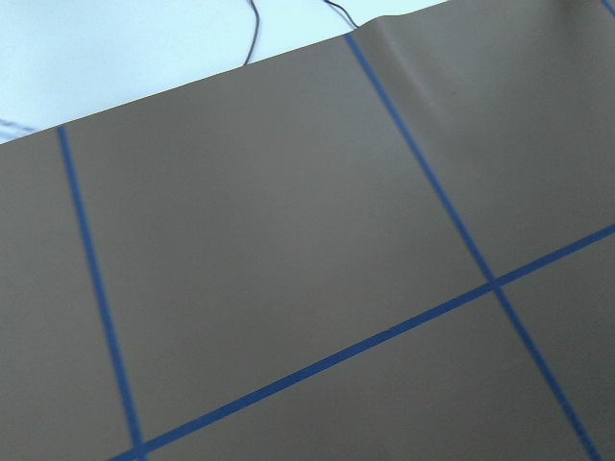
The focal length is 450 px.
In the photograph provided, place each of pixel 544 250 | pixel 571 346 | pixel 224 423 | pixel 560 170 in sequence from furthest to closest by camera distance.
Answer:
pixel 560 170, pixel 544 250, pixel 571 346, pixel 224 423

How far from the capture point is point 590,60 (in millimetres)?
639

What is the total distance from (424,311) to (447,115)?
0.267 m

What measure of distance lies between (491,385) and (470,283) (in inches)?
4.27

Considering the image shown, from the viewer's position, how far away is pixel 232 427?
0.429 metres

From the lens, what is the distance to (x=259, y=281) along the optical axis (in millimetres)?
486

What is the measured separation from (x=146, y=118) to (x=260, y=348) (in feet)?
1.043

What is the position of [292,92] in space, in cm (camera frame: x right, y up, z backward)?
(-2.0, 18.3, -58.5)

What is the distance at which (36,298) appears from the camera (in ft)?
1.528

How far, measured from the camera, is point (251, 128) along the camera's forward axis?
0.560m

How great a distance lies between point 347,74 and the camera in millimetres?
602

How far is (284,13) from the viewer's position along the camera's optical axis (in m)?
0.782

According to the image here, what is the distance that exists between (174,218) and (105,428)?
0.224 metres

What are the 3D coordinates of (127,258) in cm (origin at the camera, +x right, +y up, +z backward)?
(-19.7, -2.9, -48.7)

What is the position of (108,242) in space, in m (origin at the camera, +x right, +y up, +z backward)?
(-0.220, -0.011, -0.493)

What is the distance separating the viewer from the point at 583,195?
0.552m

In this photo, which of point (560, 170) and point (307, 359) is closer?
point (307, 359)

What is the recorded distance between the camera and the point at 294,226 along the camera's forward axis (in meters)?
0.514

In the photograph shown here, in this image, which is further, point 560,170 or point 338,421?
point 560,170

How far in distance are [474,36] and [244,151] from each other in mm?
378

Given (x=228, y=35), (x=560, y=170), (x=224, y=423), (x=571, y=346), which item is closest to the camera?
(x=224, y=423)

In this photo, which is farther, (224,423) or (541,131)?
(541,131)

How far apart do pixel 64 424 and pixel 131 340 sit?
9.4 centimetres
